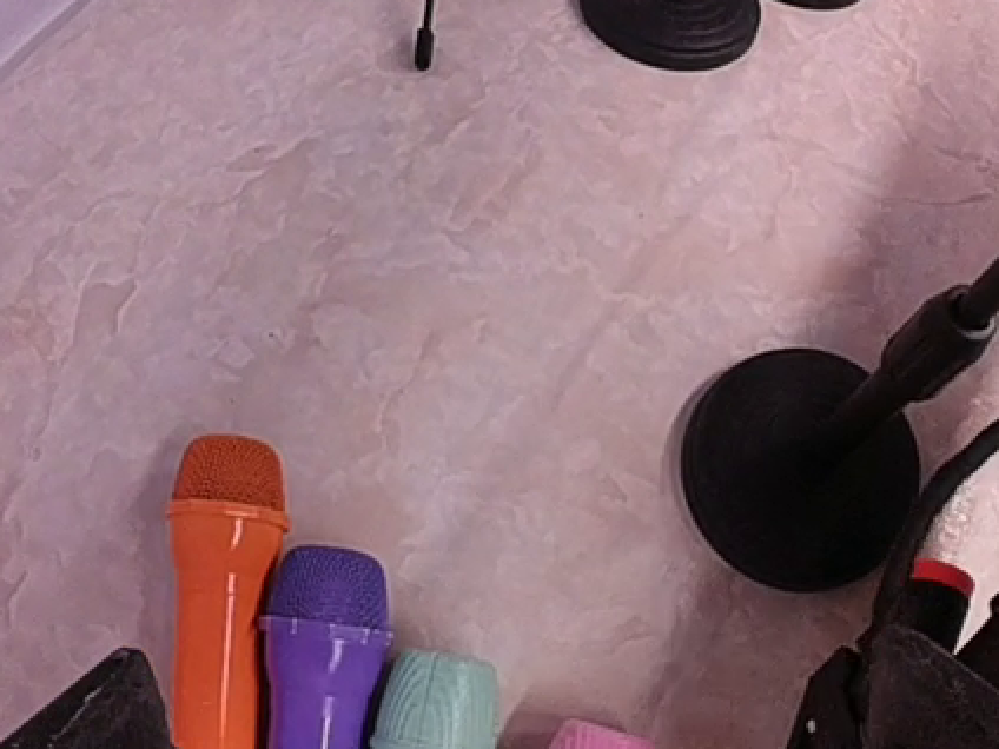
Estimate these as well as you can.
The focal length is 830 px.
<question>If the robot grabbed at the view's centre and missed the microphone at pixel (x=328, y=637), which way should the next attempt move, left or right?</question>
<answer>Left.</answer>
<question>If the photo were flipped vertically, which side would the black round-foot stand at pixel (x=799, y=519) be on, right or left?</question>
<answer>Right.</answer>
